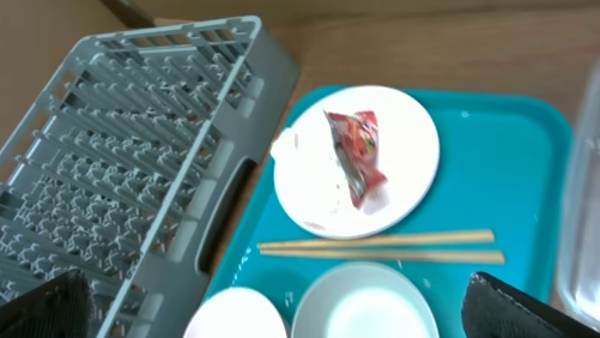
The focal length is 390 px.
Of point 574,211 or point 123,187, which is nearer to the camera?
point 574,211

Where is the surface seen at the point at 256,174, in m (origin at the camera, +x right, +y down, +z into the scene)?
(-0.057, 0.007, 0.509)

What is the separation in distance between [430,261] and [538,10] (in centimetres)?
30.9

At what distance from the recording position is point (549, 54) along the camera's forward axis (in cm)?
41.1

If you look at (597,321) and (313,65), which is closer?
(597,321)

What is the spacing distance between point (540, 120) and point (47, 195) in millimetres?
742

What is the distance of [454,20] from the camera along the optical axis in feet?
1.586

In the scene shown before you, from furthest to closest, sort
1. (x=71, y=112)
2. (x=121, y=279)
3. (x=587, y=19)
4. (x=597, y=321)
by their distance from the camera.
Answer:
1. (x=71, y=112)
2. (x=121, y=279)
3. (x=587, y=19)
4. (x=597, y=321)

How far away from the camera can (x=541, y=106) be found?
370 mm

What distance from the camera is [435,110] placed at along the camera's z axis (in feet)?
1.416

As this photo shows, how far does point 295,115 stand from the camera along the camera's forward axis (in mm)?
508

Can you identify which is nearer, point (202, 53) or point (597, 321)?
point (597, 321)

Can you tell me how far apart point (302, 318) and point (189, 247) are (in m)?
0.159

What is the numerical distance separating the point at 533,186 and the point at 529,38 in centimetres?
17.8

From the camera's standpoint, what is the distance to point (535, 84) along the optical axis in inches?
15.83

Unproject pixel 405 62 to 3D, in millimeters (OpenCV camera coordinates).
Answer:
(131, -133, 488)

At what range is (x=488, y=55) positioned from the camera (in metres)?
0.441

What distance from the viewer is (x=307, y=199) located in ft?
1.444

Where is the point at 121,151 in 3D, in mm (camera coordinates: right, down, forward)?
(-291, -28, 614)

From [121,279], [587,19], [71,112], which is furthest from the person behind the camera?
[71,112]

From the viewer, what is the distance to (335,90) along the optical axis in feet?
1.618

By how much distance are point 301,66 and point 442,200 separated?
292mm

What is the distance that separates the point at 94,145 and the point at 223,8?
1.095ft
